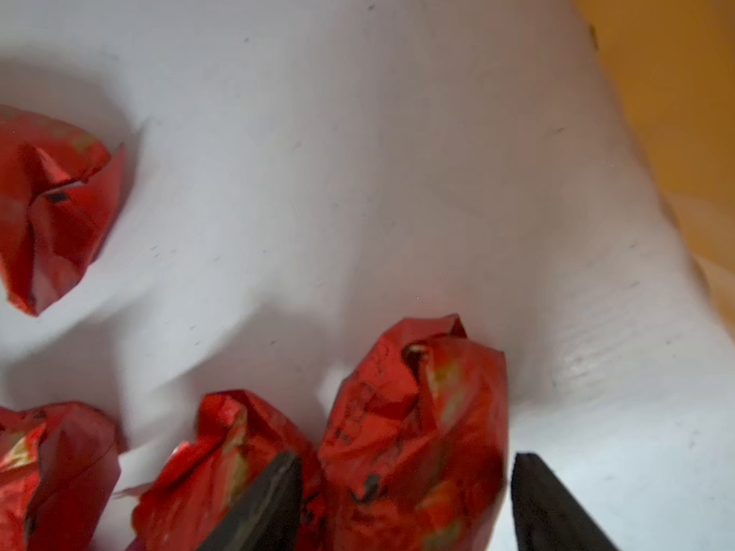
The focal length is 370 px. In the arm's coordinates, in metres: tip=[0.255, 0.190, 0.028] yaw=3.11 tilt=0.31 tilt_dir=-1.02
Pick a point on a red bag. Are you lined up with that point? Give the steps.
Red bag: pixel (412, 453)
Spot straight below the gripper: (399, 473)
Error right in the image ≈ 0.006 m
Error up in the image ≈ 0.015 m
Image right, in the arm's axes = (cos(yaw), sin(yaw)) = (cos(3.11), sin(3.11)) = (-1.000, 0.032)
Image up, in the arm's axes = (-sin(yaw), cos(yaw)) = (-0.032, -1.000)
Move = error right · image right + error up · image up = 0.006 · (-1.000, 0.032) + 0.015 · (-0.032, -1.000) = (-0.006, -0.015) m
New position = tip + move = (0.255, 0.190) + (-0.006, -0.015) = (0.249, 0.175) m
Distance to move = √((-0.006)² + (-0.015)²) = 0.016 m
Lined up (within 0.02 m)? 0.016 < 0.02, so yes
